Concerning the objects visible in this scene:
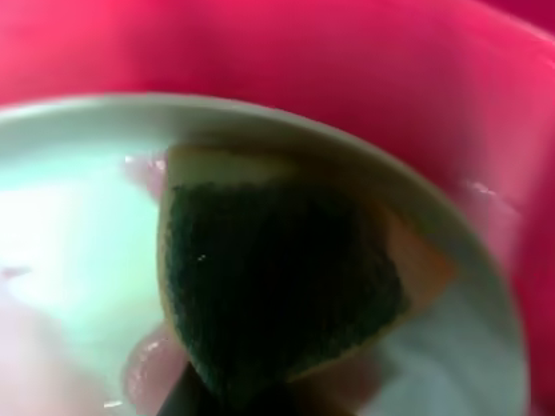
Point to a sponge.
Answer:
(274,284)

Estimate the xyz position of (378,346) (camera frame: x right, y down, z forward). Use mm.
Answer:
(27, 38, 120)

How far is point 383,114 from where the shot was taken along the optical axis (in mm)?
100

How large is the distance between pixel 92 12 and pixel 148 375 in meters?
0.08

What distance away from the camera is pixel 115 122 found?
0.08 m

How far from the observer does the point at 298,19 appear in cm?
8.7

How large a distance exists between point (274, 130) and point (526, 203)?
0.08 meters

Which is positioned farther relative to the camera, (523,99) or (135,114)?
(523,99)

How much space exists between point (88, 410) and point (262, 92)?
3.25 inches

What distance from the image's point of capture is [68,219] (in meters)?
0.09

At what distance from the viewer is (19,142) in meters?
0.08

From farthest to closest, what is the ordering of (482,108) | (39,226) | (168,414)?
1. (482,108)
2. (39,226)
3. (168,414)

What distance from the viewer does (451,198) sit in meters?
0.11

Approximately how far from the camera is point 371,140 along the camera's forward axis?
0.10m

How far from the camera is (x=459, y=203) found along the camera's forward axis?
0.12m

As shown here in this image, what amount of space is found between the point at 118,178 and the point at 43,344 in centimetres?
4.2

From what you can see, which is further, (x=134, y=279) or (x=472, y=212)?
(x=472, y=212)

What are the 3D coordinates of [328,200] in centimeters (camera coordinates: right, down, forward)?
(1.1, -0.2, 9.8)
